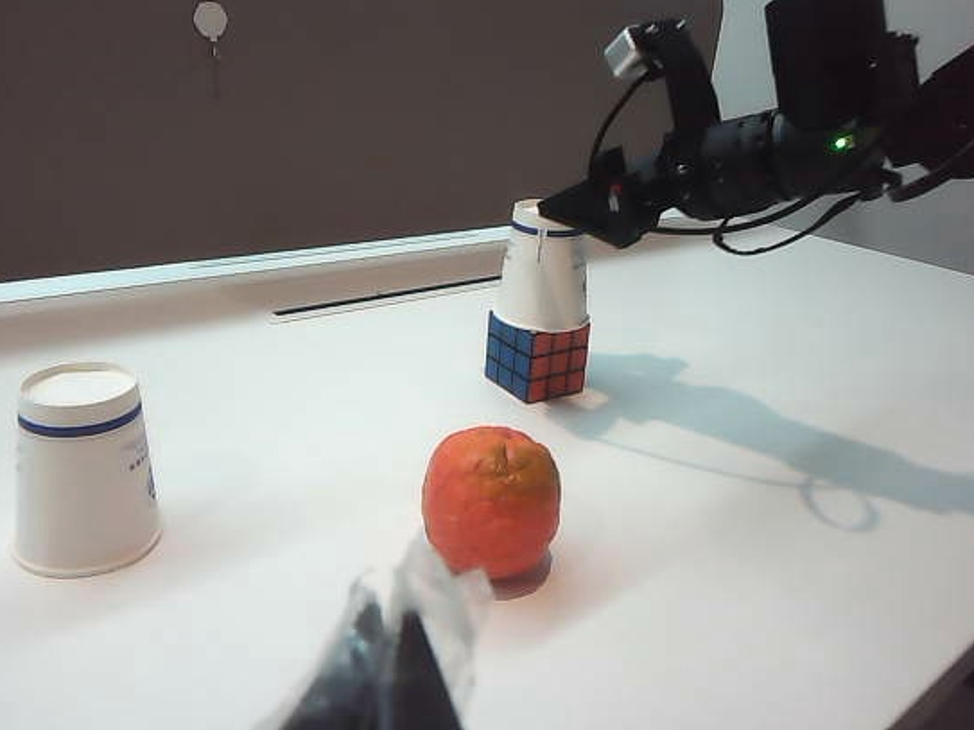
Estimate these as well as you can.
Along its longest axis, how long is the cup at column 85, row 483, in millimeters?
about 99 mm
the depth at the cup at column 85, row 483, in millimeters?
about 372 mm
